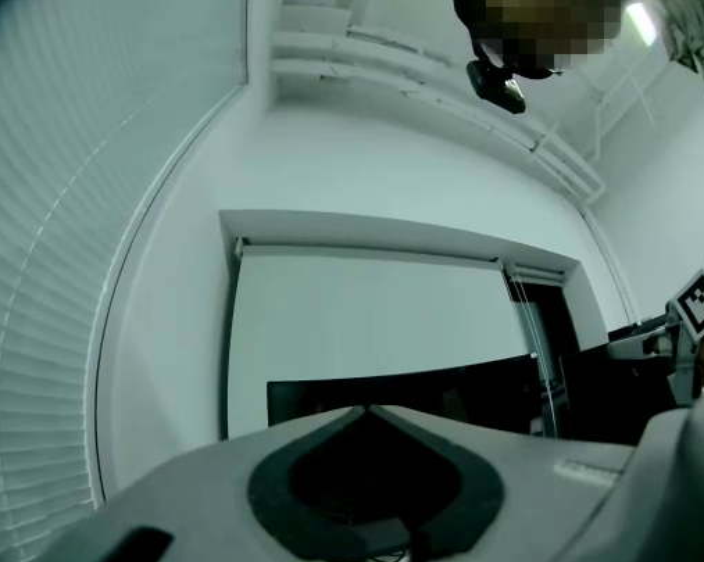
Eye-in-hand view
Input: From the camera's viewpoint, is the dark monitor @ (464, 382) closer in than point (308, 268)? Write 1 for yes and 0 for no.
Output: 1
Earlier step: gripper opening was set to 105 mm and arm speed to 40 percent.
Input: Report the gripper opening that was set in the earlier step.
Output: 105 mm
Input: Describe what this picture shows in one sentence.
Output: A wide-angle view from a gripper looks up at a white-walled room with window blinds, a roller shade, dark screens, ceiling pipes and part of a person's blurred head at the top.
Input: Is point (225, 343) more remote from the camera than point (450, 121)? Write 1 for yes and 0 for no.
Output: 0
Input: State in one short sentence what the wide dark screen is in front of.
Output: The wide dark screen is in front of a pale pulled-down roller shade.
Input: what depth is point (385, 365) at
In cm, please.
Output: 65.8 cm
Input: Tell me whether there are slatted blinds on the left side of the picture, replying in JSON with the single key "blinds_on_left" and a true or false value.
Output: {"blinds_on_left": true}
